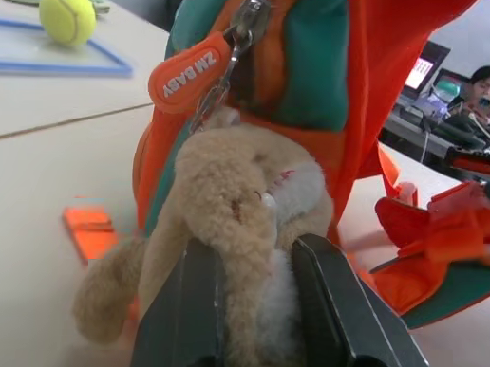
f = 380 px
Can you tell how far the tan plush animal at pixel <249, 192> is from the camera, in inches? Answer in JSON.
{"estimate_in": 3.4}
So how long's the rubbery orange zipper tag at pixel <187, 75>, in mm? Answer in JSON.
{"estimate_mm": 25}
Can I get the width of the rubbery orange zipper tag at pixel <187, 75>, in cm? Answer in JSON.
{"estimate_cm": 1.2}
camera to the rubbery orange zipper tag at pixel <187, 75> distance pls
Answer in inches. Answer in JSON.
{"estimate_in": 4.0}
